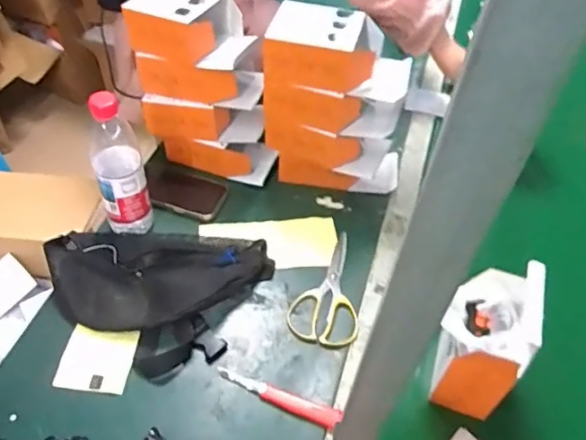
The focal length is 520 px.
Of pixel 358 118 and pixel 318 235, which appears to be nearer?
pixel 358 118

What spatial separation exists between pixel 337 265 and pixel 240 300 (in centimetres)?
14.3

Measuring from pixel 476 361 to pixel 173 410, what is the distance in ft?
1.088

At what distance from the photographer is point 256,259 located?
70.8 cm

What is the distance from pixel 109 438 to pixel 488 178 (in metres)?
0.523

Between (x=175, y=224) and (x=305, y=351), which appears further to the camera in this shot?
(x=175, y=224)

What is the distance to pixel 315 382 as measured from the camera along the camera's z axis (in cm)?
62.5

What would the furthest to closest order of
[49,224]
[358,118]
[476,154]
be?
[49,224], [358,118], [476,154]

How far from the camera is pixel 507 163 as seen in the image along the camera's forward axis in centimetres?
19.0

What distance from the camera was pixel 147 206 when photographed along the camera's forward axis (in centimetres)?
73.1

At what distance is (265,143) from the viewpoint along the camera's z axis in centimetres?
81.4

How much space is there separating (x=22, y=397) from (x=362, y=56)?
57.9cm

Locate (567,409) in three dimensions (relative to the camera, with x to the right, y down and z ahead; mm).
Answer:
(345, 240, 684)

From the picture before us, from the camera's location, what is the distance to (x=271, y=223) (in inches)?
31.04

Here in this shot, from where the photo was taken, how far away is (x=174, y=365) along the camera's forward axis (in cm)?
62.0

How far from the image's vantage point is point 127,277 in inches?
26.45

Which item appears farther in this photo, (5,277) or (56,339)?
(5,277)

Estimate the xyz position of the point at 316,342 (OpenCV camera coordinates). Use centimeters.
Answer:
(2.9, 15.4, 65.8)

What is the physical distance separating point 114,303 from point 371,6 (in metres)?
0.657

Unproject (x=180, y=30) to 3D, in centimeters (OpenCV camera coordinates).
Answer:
(-14.3, -24.1, 65.6)

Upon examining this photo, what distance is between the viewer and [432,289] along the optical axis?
0.239 metres

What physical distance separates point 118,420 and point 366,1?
77.0 centimetres

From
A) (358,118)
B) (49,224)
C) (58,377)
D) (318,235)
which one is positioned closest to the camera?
(58,377)
